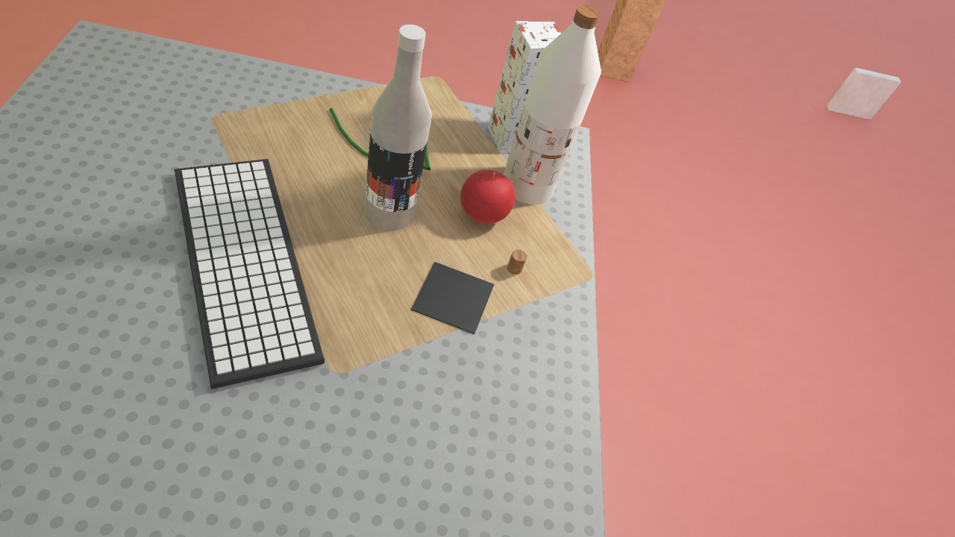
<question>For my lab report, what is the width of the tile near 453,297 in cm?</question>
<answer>8.9cm</answer>
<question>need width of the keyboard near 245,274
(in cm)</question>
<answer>12.8cm</answer>
